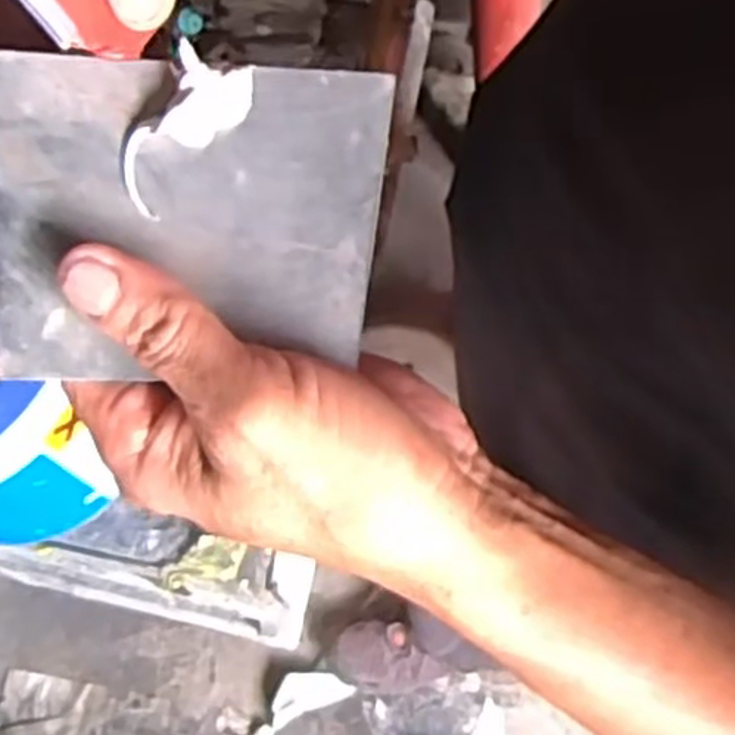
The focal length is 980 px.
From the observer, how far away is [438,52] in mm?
1422

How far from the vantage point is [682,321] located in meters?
0.310

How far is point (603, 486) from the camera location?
390 mm

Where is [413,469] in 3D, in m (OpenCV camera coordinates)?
(0.012, 0.027, 0.259)

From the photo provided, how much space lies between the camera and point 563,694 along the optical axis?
0.941 feet

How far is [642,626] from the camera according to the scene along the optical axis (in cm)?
28.8

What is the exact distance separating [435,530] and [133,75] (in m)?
0.152

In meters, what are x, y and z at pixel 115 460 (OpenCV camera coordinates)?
(-0.071, 0.026, 0.270)

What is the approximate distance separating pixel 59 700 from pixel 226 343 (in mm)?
1148

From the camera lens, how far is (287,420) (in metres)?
0.251

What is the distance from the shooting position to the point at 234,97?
0.280 metres

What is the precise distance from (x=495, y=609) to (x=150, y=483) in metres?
0.103

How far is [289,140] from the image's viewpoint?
0.288 meters

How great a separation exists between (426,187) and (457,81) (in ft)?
0.576

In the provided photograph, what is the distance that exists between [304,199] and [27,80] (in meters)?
0.083

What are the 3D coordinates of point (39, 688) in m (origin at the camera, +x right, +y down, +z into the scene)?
(-0.437, 0.427, 1.250)

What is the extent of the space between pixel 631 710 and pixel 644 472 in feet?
0.324

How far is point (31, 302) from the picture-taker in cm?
26.9
